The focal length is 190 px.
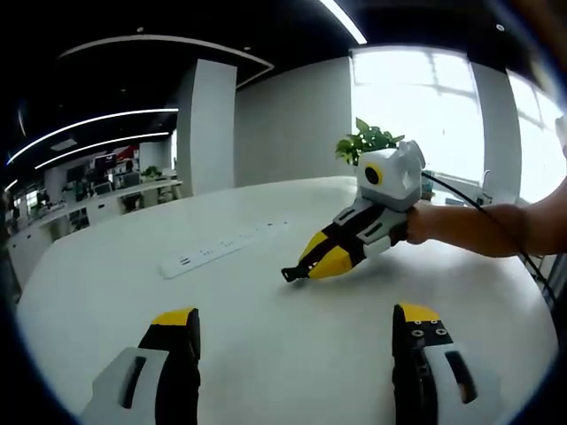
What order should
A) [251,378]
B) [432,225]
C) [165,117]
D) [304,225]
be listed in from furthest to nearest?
[165,117], [304,225], [432,225], [251,378]

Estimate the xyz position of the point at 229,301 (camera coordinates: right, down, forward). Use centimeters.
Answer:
(-6.6, 8.5, 18.1)

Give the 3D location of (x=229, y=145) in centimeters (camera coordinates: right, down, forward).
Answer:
(-87.5, -106.6, 236.1)

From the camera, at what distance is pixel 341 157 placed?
0.898 metres

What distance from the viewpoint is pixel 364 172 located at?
21.4cm

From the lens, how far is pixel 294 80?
2284 millimetres

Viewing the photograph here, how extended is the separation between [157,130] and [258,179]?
465.9cm

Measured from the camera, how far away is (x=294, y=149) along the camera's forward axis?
2.653 m

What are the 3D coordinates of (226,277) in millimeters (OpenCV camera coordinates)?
(-83, 71, 222)

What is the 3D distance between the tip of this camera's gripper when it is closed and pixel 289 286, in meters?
0.089

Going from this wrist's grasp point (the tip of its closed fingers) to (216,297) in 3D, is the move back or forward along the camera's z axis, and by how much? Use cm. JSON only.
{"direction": "forward", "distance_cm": 5.9}

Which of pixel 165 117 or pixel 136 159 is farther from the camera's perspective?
pixel 136 159

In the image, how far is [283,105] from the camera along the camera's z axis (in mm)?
2529

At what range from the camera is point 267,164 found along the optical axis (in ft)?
9.901

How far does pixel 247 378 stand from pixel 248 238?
0.256 meters

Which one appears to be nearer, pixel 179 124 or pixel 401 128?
pixel 401 128

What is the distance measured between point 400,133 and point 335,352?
242.6 centimetres

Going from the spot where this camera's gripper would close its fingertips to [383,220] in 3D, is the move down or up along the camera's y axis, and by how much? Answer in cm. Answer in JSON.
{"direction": "up", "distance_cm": 5.3}

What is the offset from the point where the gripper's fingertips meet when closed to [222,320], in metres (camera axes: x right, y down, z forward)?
(-0.063, 0.044, 0.029)

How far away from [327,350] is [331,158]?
249.9cm

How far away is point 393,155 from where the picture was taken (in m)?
0.177

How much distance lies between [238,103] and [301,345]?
391.7cm

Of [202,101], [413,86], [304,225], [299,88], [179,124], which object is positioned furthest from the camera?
[299,88]

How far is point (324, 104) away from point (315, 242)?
8.482ft

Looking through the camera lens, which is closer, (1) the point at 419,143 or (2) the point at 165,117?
(1) the point at 419,143

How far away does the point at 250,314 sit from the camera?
0.164 m

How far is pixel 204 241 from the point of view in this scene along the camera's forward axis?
320 millimetres
